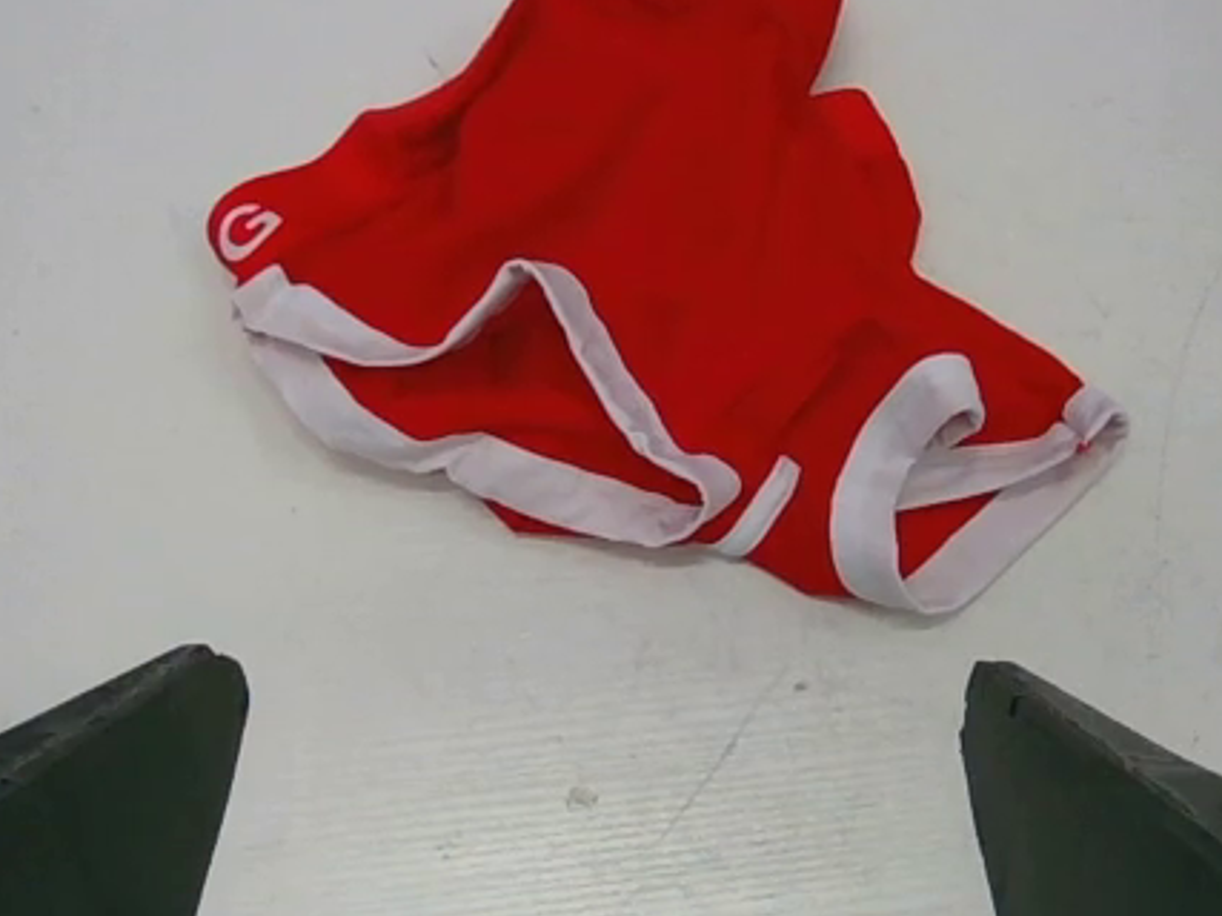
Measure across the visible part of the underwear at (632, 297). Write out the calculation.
Physical size ≈ 21.3 cm
Opposite edges: (478, 51), (818, 594)
Size in the image = √((818 - 478)² + (594 - 51)²) = 641 px
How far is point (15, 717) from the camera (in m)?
0.38
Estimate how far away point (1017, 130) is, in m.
0.43
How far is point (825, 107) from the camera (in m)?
0.41
